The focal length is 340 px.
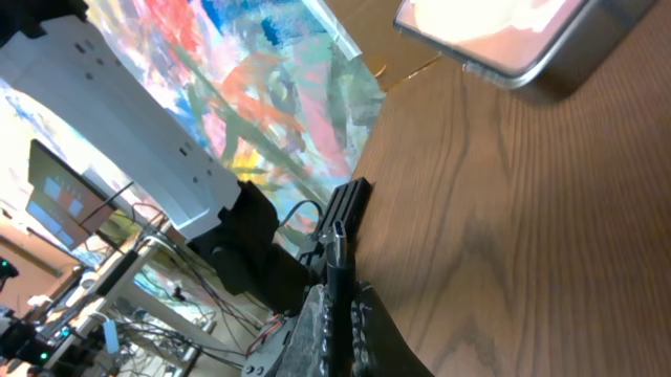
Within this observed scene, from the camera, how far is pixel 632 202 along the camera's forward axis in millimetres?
246

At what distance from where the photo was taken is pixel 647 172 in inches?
10.06

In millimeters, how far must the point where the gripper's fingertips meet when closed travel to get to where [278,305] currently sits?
294

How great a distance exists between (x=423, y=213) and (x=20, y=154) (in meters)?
2.32

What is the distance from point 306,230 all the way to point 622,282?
123.6 cm

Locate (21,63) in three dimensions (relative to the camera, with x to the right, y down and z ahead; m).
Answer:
(-0.205, -0.082, 0.223)

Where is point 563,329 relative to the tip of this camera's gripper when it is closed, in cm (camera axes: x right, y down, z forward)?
(15.1, 5.8, 12.5)

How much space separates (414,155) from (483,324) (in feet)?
0.96

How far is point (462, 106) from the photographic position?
0.52m

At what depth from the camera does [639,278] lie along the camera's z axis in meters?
0.21

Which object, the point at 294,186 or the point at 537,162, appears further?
the point at 294,186

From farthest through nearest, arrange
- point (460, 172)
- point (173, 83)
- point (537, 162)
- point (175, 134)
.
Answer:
point (173, 83), point (460, 172), point (537, 162), point (175, 134)

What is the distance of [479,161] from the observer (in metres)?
0.40

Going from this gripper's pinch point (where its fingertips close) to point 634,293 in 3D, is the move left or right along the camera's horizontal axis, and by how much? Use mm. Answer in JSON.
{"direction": "right", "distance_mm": 187}

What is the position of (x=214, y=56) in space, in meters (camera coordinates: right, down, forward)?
(-0.333, -0.370, 0.957)

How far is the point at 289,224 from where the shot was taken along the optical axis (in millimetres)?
1426

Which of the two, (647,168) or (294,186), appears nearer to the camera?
(647,168)

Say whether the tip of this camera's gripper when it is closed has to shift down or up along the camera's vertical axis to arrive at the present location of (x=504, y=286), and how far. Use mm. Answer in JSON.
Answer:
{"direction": "down", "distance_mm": 44}

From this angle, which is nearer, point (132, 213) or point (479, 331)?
point (479, 331)

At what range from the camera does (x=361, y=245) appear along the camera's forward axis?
1.440 ft

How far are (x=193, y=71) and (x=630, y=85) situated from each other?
102.7 cm

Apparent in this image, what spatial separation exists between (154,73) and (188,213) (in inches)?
39.06

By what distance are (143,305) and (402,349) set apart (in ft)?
5.28

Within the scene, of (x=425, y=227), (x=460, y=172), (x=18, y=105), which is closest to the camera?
(x=425, y=227)

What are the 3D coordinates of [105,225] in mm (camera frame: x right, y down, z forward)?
(-1409, 241, 2095)

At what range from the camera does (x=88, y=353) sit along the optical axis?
45.64 inches

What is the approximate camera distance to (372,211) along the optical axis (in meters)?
0.48
